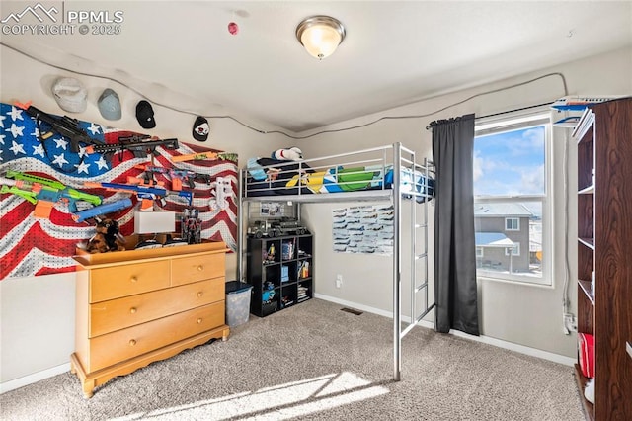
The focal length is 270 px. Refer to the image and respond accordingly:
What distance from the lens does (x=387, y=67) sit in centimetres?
227

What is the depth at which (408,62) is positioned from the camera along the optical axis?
2186mm

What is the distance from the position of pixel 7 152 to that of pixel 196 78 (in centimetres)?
147

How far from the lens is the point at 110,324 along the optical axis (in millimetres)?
1877

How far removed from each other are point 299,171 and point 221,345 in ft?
5.92

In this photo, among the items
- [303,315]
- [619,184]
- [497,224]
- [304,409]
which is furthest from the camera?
[303,315]

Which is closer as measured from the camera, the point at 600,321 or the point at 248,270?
the point at 600,321

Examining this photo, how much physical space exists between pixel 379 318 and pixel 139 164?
298cm

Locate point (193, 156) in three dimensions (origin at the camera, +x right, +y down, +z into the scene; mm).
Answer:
(-1292, -565, 2787)

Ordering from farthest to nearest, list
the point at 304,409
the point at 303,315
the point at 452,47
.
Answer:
the point at 303,315, the point at 452,47, the point at 304,409

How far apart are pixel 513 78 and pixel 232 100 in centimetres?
277

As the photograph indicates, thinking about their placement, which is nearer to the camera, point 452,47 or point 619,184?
point 619,184

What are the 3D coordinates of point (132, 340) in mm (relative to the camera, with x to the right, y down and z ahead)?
(-1368, 969, 1980)

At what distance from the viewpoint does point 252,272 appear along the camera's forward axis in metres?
3.26

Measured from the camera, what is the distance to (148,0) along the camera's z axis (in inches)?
61.3

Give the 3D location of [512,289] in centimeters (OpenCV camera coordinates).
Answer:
(178, 71, 241)

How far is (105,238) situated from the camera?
2.12 m

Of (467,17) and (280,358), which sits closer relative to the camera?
(467,17)

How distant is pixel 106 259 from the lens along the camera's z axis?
190 cm

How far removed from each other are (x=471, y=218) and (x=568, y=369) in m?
1.34

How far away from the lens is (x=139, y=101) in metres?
2.49

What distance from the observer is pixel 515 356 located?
227 centimetres

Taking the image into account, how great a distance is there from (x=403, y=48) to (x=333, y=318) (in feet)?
8.93
